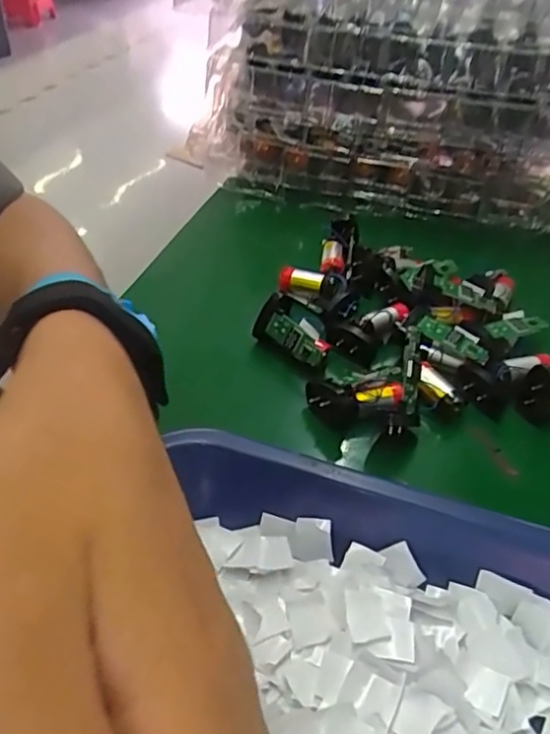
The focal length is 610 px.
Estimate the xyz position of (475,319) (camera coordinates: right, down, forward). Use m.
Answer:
(0.122, -0.029, 0.369)

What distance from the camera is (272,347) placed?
0.364 metres

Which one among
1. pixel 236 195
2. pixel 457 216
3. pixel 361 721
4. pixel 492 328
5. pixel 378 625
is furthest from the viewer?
pixel 236 195

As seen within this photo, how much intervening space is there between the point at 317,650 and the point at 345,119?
0.366m

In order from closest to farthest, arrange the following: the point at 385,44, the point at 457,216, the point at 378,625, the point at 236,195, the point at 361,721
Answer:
1. the point at 361,721
2. the point at 378,625
3. the point at 385,44
4. the point at 457,216
5. the point at 236,195

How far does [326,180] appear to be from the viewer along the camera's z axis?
1.609 ft

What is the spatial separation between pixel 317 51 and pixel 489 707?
0.409 meters

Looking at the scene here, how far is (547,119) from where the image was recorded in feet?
1.356

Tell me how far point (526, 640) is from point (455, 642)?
0.092 feet

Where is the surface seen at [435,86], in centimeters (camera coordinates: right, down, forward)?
(11.1, -19.5, 41.6)

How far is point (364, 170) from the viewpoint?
47.0cm

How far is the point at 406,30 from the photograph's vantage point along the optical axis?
400 millimetres

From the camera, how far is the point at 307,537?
262 millimetres

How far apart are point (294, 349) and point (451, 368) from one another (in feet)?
0.304

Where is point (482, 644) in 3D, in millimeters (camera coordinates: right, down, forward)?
(78, 104, 232)

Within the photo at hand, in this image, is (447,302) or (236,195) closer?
(447,302)

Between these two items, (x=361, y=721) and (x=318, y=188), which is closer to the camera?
(x=361, y=721)

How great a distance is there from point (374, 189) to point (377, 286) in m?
0.125

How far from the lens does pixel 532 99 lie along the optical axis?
1.324ft

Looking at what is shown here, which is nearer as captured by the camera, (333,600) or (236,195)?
(333,600)

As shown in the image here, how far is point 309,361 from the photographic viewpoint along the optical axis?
13.54 inches

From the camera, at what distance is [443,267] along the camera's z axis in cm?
40.8

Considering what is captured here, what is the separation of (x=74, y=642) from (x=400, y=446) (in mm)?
247
